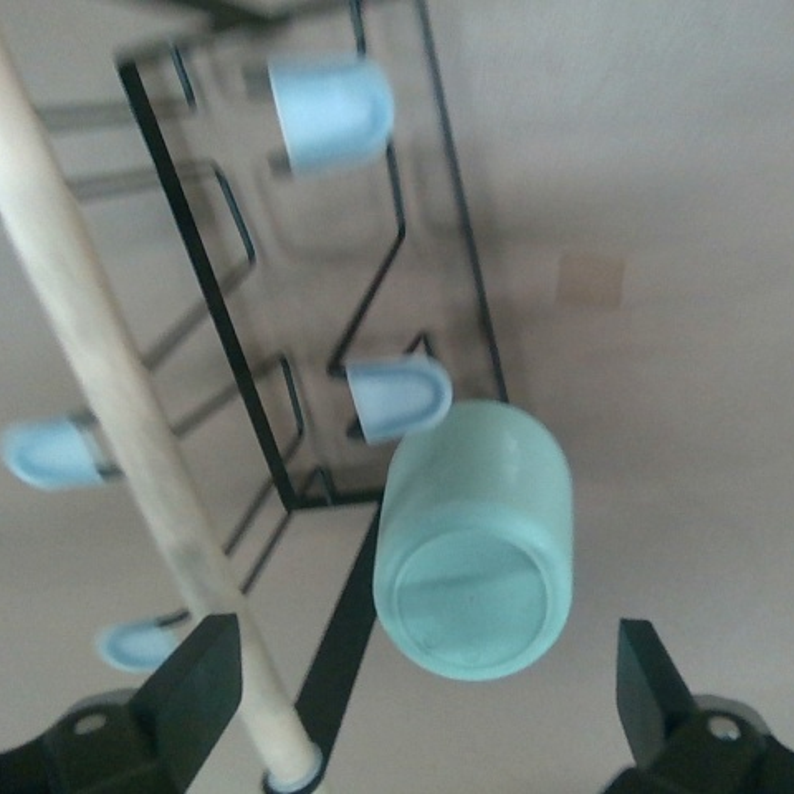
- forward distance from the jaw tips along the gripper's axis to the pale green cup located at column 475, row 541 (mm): 28
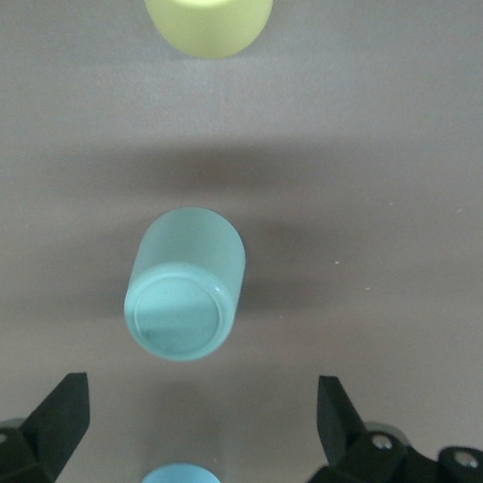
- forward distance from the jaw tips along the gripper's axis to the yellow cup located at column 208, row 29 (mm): 44
